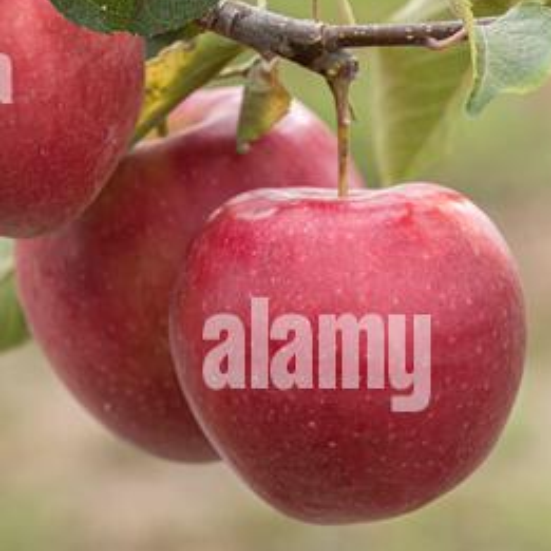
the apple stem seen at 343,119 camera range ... 59.7 cm
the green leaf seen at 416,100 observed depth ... 76.5 cm
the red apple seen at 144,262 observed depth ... 67.1 cm
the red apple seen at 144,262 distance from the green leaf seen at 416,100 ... 12.3 cm
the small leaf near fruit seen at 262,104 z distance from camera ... 63.9 cm
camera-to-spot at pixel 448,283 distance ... 61.3 cm
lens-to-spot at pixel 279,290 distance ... 60.6 cm
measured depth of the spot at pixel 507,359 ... 62.5 cm
